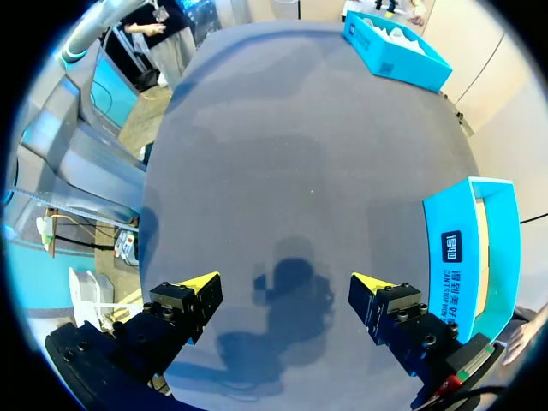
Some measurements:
Find out if pixel (330, 84) is farther than 88 cm from the camera
Answer:
No
Which is closest to the camera between pixel (146, 193) and pixel (210, 336)?
Answer:
pixel (210, 336)
Depth check: is pixel (149, 120) in front of pixel (230, 328) from the camera's point of view?
Answer:
No
dist pixel (216, 341) to pixel (210, 336) in cm?
Answer:
1.6
Any idea how far pixel (230, 328) is from pixel (146, 193) in cm?
Answer:
35.9
Less than 19 cm from the camera: is that where pixel (416, 242) is?
Answer:
No
Estimate depth: pixel (216, 341). Answer in cm.
Answer:
26.8
